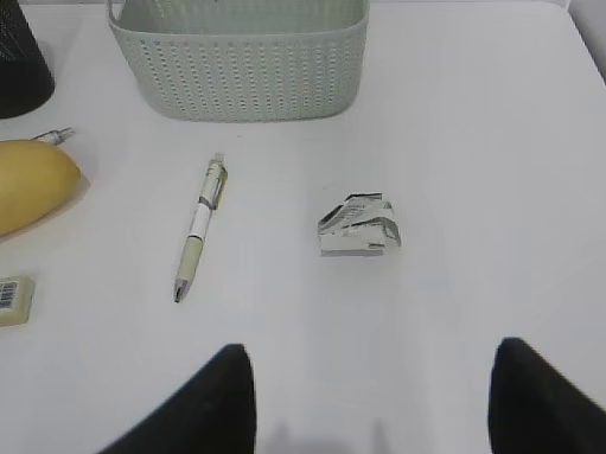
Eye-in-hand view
How much further along its pointing direction must the tool tip go to reach the level of the paper at (x=358, y=227)? I need it in cm. around 30.3 centimetres
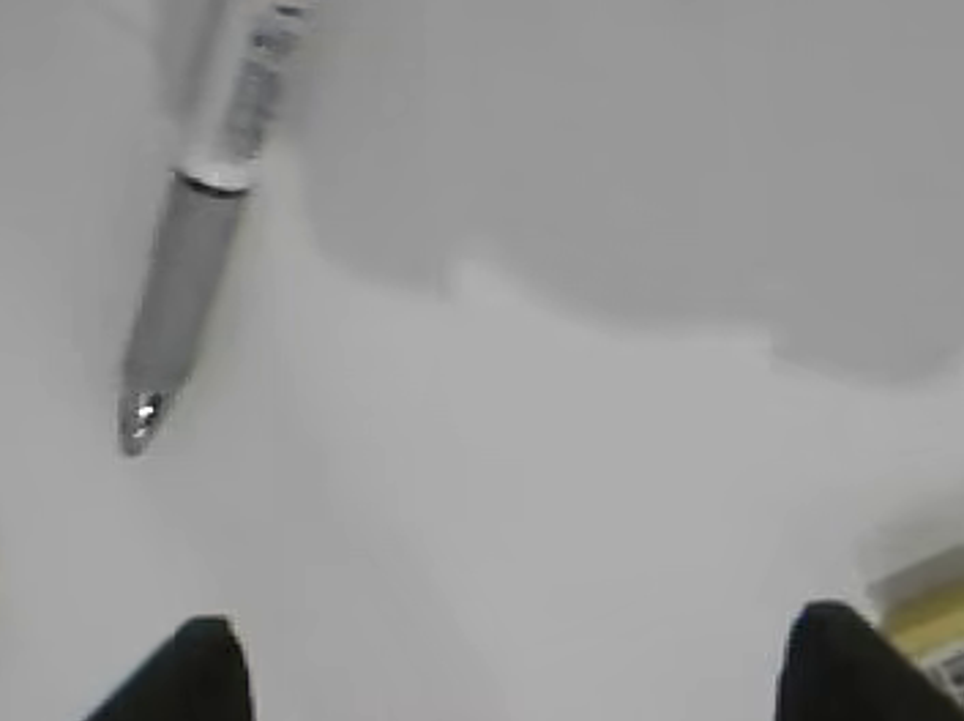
How much further along its pointing direction must the tool tip go to reach the level of the pen? I need it in cm. around 11.2 centimetres
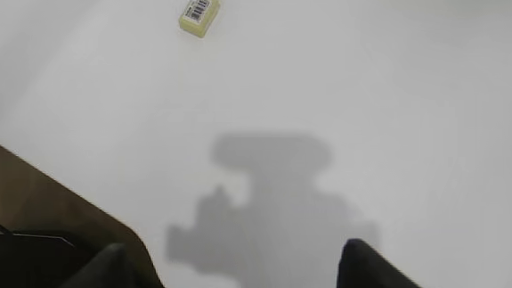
How much further along its pointing direction must the tool tip go to reach the level of the eraser? I need it in cm. around 27.5 centimetres
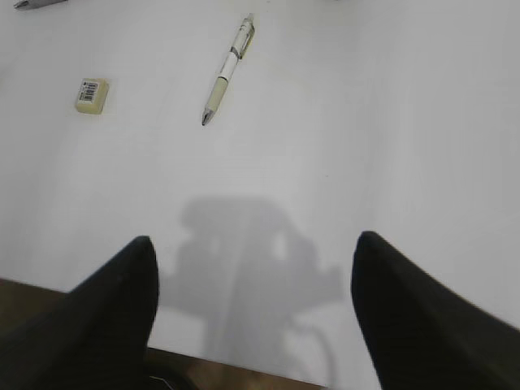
How much further along its pointing direction must the tool tip go to reach the level of the eraser? I need it in cm. around 27.0 centimetres
